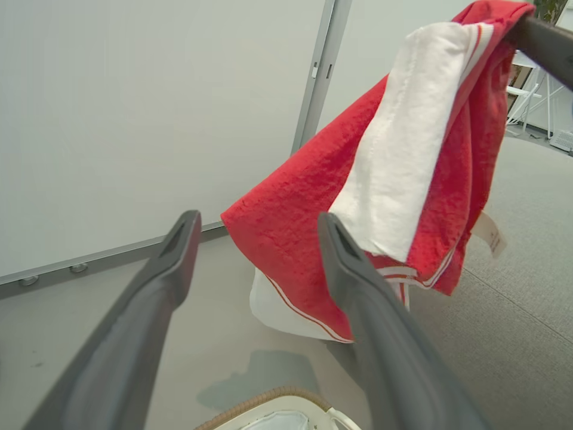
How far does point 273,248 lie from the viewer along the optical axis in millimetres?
222

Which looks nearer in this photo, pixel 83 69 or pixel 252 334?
pixel 83 69

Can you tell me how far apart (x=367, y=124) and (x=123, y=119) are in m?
0.475

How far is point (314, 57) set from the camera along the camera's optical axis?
710 millimetres

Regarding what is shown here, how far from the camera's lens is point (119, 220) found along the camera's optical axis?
60.4 cm

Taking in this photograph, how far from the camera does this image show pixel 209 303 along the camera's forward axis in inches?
26.62

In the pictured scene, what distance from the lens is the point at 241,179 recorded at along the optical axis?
2.526 ft

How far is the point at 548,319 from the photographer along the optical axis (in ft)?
1.255

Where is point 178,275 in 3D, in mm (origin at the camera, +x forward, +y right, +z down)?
(78, -30, 17)

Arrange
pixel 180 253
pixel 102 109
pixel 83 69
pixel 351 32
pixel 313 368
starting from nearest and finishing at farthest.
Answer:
pixel 180 253, pixel 83 69, pixel 102 109, pixel 313 368, pixel 351 32

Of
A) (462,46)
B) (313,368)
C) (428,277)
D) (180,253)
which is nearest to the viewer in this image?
(180,253)

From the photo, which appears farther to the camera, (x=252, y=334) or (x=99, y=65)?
(x=252, y=334)

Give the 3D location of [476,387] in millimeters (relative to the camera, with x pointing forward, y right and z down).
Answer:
(417, 255, 232)

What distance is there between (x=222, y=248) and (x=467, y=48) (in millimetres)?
755

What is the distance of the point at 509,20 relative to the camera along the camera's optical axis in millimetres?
172

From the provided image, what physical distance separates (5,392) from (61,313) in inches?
6.49

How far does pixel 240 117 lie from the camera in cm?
66.2

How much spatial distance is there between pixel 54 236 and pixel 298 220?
1.869ft

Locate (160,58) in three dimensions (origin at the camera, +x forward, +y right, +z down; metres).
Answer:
(0.483, -0.224, -0.281)

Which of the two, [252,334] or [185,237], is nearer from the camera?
[185,237]

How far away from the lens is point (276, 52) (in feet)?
2.071

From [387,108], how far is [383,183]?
4.9 centimetres

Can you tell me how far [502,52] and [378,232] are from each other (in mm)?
143
